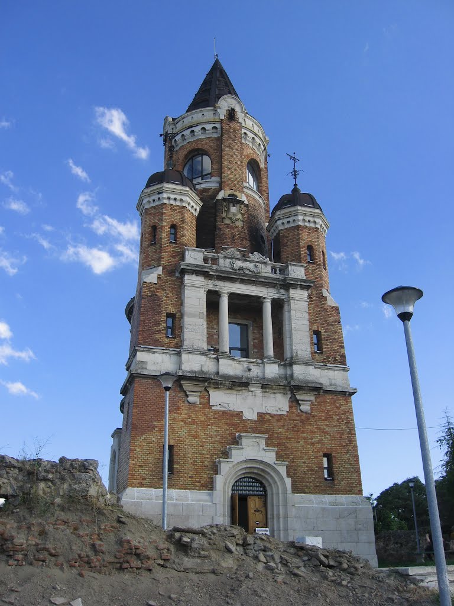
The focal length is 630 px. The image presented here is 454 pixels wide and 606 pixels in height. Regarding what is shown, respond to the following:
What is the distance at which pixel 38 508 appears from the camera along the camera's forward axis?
13.3m

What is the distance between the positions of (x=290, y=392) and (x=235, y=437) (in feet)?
9.90

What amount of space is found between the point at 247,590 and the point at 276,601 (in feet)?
2.18

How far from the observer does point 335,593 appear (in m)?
14.6

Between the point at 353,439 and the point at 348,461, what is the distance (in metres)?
0.97

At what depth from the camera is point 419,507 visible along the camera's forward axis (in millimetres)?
54625

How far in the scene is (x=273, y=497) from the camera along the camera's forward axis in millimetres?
23188

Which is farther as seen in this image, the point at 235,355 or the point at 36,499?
the point at 235,355

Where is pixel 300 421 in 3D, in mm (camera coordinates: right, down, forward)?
(2916, 4696, 24766)

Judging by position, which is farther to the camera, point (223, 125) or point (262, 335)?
point (223, 125)

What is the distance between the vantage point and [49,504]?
44.1ft

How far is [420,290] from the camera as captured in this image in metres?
12.9

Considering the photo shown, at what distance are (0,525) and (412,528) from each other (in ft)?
161

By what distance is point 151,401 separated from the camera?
76.2 ft

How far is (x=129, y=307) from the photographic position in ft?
104

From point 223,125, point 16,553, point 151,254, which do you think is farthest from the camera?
point 223,125

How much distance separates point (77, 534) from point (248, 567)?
4.08m

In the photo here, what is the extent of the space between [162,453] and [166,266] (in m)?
8.12

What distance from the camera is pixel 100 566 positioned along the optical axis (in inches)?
498

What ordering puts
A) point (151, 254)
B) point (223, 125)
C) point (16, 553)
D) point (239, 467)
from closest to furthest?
point (16, 553), point (239, 467), point (151, 254), point (223, 125)

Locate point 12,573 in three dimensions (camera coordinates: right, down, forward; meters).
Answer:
(-4.05, 5.10, 11.80)

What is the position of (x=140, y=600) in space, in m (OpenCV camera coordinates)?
(-1.67, 5.74, 12.06)
